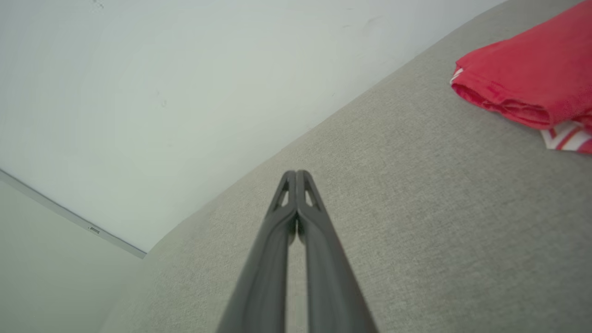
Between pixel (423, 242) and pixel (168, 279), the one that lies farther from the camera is pixel (168, 279).
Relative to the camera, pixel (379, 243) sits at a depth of 193 millimeters.
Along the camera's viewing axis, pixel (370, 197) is 231 millimeters out.
